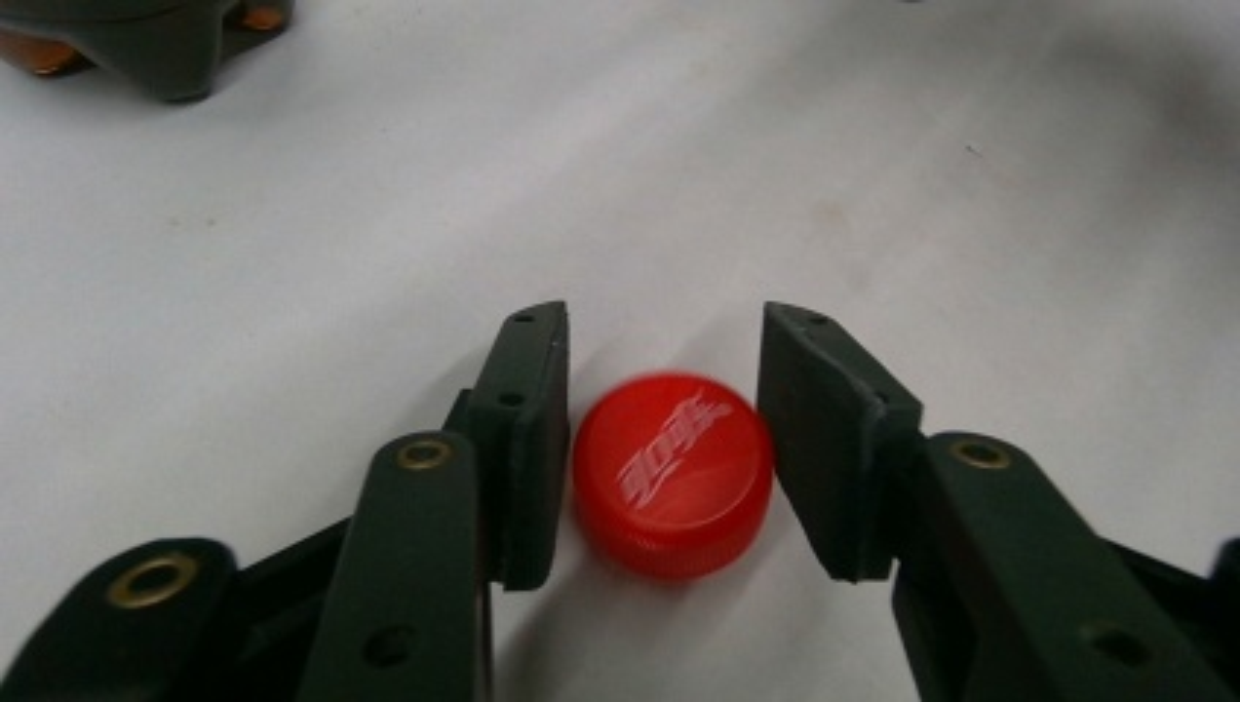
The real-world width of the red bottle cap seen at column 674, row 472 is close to 0.028 m.
